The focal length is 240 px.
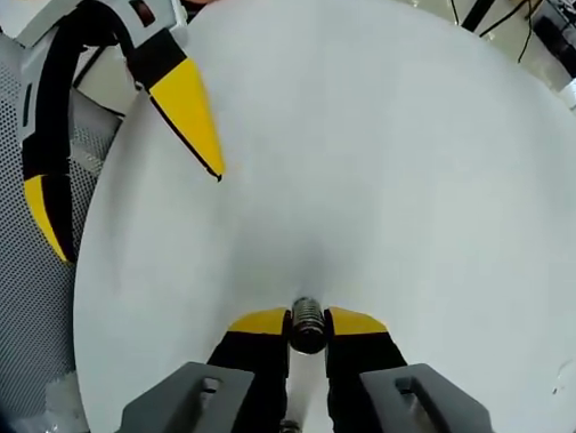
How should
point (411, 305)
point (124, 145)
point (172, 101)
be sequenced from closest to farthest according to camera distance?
point (172, 101), point (411, 305), point (124, 145)

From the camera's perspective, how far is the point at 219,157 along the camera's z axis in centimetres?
8.7

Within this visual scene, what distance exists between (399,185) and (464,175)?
0.063 m

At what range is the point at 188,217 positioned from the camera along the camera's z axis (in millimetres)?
150

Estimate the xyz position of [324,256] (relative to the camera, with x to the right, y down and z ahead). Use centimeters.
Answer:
(2.2, 2.4, 14.3)

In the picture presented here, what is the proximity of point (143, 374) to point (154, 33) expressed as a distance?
8.20 inches

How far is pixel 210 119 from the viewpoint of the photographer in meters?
0.081

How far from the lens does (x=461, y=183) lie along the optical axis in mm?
149

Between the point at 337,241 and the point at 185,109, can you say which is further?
the point at 337,241

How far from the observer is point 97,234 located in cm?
14.9

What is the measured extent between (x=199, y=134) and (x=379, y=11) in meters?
0.269

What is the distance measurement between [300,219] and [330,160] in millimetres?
44

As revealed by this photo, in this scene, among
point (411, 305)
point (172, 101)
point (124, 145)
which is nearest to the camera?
point (172, 101)

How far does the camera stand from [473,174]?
0.150 metres

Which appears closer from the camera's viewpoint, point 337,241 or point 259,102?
point 337,241

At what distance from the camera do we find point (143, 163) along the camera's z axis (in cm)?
15.9

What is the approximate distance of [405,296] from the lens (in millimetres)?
136

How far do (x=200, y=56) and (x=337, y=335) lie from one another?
23.8 centimetres

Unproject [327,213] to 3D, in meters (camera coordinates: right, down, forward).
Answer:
(0.025, -0.002, 0.148)

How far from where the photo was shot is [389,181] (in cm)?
15.1

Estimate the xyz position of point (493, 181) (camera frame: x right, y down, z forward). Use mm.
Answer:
(174, -28, 149)

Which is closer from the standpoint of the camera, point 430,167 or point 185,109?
point 185,109

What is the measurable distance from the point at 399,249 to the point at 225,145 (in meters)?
0.136
